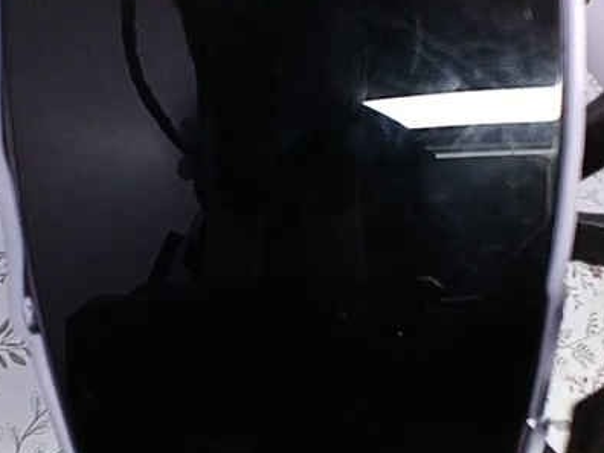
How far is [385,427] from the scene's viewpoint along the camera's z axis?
72 millimetres

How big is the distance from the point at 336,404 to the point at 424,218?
2.9cm

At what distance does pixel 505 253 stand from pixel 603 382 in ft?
1.371

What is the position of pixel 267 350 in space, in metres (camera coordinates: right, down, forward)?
(-0.005, 0.016, 0.067)

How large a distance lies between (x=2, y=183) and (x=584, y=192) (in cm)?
56.2

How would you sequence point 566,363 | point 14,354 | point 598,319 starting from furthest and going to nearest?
point 598,319, point 566,363, point 14,354

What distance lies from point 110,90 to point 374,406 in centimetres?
5.5

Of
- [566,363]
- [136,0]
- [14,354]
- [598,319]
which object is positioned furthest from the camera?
[598,319]

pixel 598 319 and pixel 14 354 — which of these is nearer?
pixel 14 354

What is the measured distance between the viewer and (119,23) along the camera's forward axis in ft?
0.189

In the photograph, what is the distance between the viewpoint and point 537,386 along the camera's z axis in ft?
0.221

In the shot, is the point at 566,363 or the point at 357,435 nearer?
the point at 357,435

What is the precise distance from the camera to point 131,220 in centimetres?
6.4

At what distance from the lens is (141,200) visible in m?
0.063

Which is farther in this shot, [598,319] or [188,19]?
[598,319]

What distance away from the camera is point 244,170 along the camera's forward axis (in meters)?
0.061

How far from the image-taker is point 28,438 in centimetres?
26.1

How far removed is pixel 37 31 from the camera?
57mm

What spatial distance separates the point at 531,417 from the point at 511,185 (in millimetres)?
35

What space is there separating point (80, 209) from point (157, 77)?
0.020 m

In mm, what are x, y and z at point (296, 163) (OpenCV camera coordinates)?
(-1, -7, 61)

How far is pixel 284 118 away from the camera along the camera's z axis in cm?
6.0

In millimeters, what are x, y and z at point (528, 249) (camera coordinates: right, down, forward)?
(29, 3, 63)
